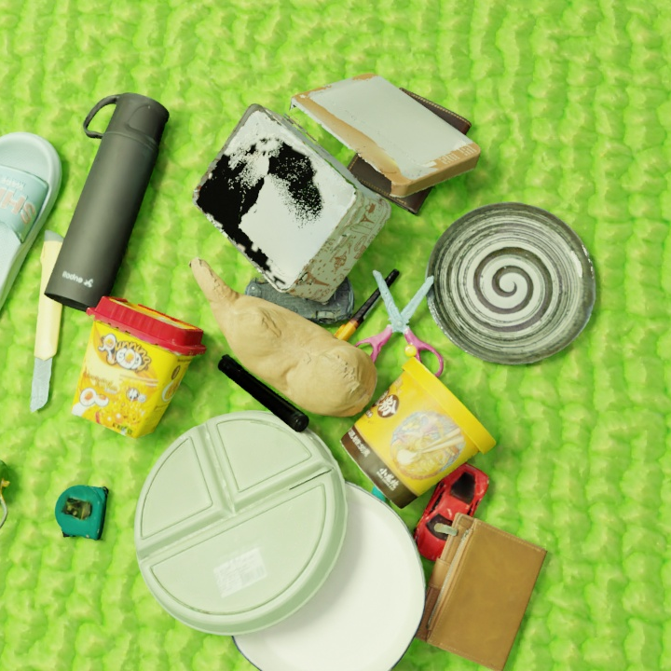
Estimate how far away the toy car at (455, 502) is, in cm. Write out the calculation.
Opposite edges: (473, 466), (423, 557)
Physical size parallel to the image plane ≈ 10.7 cm
Size in pixels = √((473 − 423)² + (557 − 466)²) = 104 px
Focal length ≈ 860 px
Distance = focal length × physical size / size in pixels = 860 × 10.7 / 104 = 88.5 cm
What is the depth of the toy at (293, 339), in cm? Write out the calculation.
Opposite edges: (191, 269), (377, 378)
Physical size parallel to the image plane ≈ 21.7 cm
Size in pixels = √((377 − 191)² + (378 − 269)²) = 216 px
Distance = focal length × physical size / size in pixels = 860 × 21.7 / 216 = 86.4 cm
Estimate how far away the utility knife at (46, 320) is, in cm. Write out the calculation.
Opposite edges: (55, 232), (42, 408)
Physical size parallel to the image plane ≈ 19.7 cm
Size in pixels = √((55 − 42)² + (408 − 232)²) = 176 px
Distance = focal length × physical size / size in pixels = 860 × 19.7 / 176 = 96.3 cm
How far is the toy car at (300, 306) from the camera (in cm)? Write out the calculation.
Opposite edges: (244, 293), (354, 293)
Physical size parallel to the image plane ≈ 11.8 cm
Size in pixels = 354 − 244 = 110 px
Distance = focal length × physical size / size in pixels = 860 × 11.8 / 110 = 92.3 cm
